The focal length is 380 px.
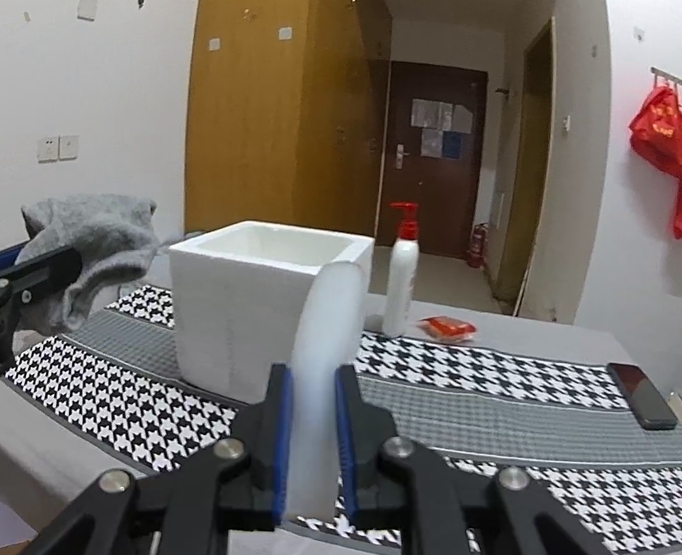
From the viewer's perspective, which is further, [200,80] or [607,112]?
[200,80]

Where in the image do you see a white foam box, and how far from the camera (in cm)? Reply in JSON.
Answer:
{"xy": [268, 302], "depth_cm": 33.3}

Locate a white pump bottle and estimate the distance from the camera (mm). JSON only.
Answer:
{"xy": [399, 284], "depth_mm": 537}

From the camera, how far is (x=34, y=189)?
0.891 meters

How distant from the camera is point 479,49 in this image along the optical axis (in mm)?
3272

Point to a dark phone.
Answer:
(642, 394)

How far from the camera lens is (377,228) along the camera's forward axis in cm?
413.8

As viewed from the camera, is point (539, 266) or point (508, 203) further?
point (508, 203)

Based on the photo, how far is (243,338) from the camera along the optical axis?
0.352 m

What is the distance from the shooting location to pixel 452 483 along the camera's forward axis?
0.210ft

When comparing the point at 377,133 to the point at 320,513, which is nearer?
the point at 320,513

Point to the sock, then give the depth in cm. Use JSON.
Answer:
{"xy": [96, 241], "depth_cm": 14.8}

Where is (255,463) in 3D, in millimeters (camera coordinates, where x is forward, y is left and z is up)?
(71, 17, -39)

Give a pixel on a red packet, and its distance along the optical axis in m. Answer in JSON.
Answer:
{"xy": [448, 327], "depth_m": 0.561}

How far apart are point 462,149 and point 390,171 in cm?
82.5

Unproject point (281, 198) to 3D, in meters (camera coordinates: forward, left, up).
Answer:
(1.617, 0.258, 0.346)

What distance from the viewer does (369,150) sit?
314.1cm

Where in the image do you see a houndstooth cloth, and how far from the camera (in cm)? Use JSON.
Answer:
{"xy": [496, 413], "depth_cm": 39.9}

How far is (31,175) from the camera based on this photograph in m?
0.866

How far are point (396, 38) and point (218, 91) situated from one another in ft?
9.273

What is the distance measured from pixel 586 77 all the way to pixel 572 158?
16.03 inches

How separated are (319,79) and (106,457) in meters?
1.746

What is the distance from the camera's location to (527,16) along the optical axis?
218.0 centimetres
